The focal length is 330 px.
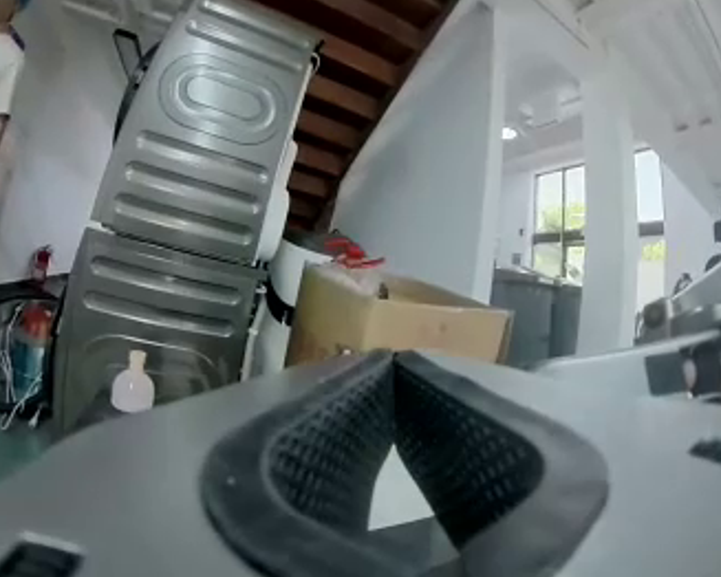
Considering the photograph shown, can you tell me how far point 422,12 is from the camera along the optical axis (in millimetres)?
1434

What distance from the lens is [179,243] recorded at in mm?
885

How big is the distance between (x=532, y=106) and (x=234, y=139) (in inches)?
119.14

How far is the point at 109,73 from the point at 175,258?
331.5cm

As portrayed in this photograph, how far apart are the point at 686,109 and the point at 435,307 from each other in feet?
10.46

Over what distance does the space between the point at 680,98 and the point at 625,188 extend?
62.17 inches

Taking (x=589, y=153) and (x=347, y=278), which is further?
(x=589, y=153)

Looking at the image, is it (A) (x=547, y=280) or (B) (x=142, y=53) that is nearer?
(A) (x=547, y=280)

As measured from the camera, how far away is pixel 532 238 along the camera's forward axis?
4203 millimetres

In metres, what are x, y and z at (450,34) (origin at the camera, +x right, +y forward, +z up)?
(0.533, 1.553, 1.508)

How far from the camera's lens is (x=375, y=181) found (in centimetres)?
223.8

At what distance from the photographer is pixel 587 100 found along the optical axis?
62.86 inches

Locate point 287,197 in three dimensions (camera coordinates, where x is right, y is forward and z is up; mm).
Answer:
(-245, 1061, 294)

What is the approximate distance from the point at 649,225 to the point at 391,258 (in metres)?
5.12

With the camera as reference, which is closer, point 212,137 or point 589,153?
point 212,137

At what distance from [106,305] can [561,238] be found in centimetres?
483.0

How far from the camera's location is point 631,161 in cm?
151.4

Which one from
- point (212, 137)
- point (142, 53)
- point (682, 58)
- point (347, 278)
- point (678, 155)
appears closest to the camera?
point (212, 137)

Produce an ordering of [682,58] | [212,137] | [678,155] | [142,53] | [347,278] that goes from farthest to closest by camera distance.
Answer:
1. [678,155]
2. [142,53]
3. [682,58]
4. [347,278]
5. [212,137]

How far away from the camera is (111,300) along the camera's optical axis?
0.83 m

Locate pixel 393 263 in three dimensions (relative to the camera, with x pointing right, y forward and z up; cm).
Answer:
(18.5, 187.7, 13.9)

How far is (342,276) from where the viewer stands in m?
1.09

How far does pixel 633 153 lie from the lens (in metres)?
1.53
